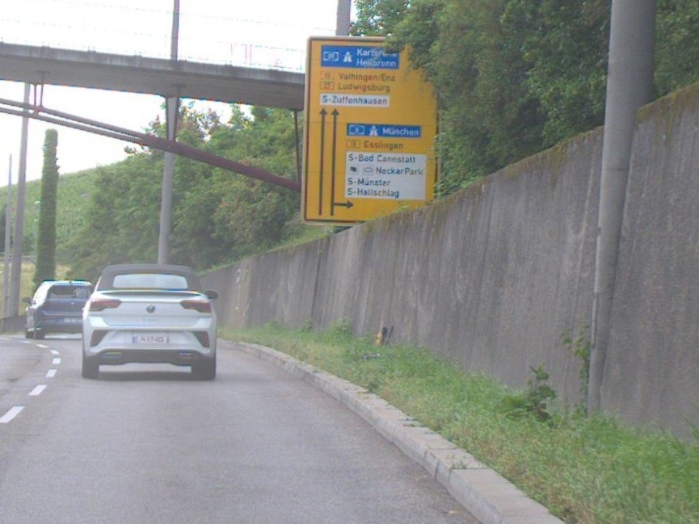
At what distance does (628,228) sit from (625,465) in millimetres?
5616

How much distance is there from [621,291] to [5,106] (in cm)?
5107

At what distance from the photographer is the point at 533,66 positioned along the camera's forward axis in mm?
37086

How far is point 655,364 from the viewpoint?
20161 mm

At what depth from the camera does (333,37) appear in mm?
56828

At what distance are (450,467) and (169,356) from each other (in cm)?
1596

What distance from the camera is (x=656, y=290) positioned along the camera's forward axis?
20541 mm

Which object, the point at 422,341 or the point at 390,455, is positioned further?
the point at 422,341

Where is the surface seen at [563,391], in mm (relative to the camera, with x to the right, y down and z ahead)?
(1680, 1016, 21779)

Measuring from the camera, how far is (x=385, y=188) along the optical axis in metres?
54.4

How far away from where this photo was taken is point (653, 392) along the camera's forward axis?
65.8ft

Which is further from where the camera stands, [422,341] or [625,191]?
[422,341]

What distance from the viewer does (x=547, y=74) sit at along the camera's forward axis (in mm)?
37429

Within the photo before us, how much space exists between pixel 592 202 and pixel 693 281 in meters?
5.77

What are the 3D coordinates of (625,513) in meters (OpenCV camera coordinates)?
(1.33, 1.20, 13.33)

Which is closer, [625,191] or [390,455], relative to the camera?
[390,455]

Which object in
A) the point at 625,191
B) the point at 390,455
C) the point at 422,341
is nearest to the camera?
the point at 390,455

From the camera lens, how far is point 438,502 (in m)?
17.2

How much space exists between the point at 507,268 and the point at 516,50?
7.76 metres

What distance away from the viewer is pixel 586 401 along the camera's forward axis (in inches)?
918

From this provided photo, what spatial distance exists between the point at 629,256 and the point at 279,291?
46.8 meters

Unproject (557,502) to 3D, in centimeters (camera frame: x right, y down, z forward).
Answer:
(116, 134, 1555)

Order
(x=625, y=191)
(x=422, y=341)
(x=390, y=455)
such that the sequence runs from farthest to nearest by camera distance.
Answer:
1. (x=422, y=341)
2. (x=625, y=191)
3. (x=390, y=455)
